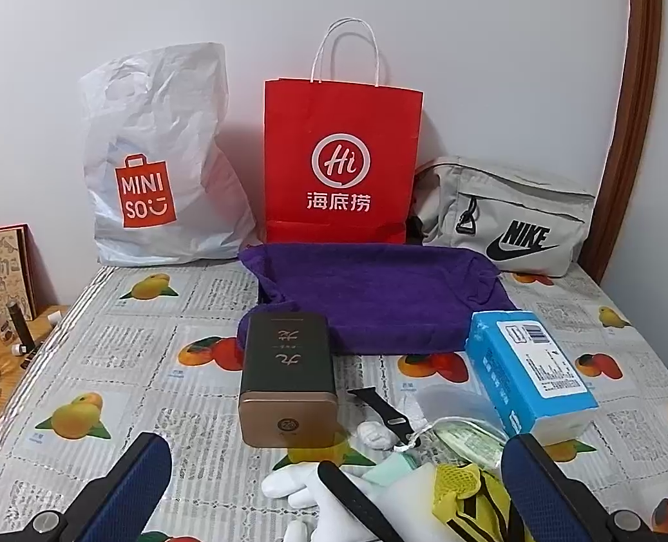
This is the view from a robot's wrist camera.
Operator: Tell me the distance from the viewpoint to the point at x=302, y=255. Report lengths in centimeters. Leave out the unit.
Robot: 58.5
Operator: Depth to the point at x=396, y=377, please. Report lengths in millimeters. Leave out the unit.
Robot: 411
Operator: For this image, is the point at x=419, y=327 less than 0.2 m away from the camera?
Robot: no
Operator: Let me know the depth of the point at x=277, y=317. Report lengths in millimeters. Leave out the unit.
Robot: 386
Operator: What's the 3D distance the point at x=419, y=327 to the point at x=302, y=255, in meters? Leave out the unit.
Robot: 0.226
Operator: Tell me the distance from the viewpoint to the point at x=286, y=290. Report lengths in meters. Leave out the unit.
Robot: 0.533
